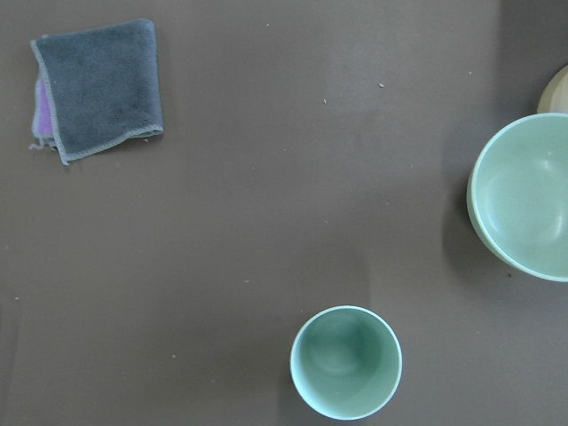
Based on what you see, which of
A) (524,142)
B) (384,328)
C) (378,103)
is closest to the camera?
(384,328)

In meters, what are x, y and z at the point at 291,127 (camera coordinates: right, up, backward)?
(0.006, 0.082, -0.400)

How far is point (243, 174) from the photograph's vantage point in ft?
1.299

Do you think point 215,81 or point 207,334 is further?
point 215,81

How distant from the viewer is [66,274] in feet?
1.287

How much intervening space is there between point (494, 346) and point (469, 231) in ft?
0.336

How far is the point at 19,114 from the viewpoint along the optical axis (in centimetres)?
42.1

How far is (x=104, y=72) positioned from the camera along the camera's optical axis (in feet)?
1.351

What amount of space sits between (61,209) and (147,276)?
11.1 cm

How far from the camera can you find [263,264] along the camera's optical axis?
0.382m

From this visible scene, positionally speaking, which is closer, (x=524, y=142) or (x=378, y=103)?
(x=524, y=142)

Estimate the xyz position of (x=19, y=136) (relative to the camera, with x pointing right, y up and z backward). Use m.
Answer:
(-0.270, 0.077, -0.417)

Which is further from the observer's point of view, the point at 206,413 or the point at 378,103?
the point at 378,103

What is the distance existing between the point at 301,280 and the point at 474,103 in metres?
0.235

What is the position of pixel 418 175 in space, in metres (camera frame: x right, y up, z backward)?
(0.125, 0.034, -0.385)

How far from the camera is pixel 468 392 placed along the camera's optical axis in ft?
1.158

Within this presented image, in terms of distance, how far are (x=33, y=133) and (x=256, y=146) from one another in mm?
229

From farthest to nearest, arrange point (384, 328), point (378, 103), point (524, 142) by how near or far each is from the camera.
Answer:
point (378, 103)
point (524, 142)
point (384, 328)

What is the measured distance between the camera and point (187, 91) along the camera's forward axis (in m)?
0.413

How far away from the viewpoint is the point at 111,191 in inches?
15.83

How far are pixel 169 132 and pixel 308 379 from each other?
0.263 m

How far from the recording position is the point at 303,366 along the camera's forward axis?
1.076ft

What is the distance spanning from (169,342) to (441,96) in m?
0.346
